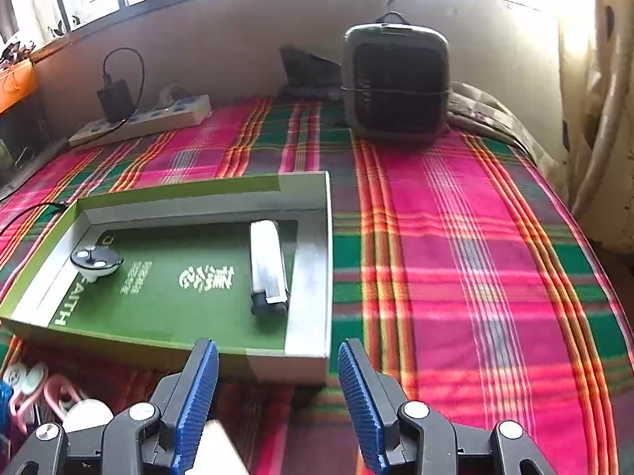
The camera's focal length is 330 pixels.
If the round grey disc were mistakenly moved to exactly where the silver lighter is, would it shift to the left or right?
Right
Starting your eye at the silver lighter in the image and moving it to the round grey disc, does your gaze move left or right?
Left
